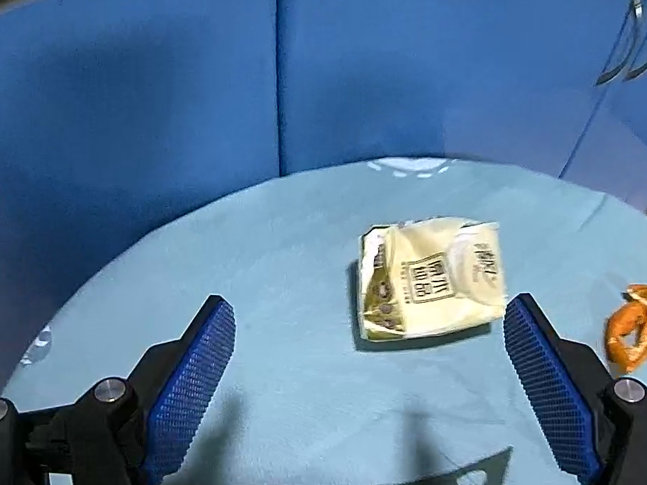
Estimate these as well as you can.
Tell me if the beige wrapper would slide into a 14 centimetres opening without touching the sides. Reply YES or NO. YES.
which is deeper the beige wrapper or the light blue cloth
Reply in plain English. Of the beige wrapper and the light blue cloth, the more distant from the viewpoint is the beige wrapper.
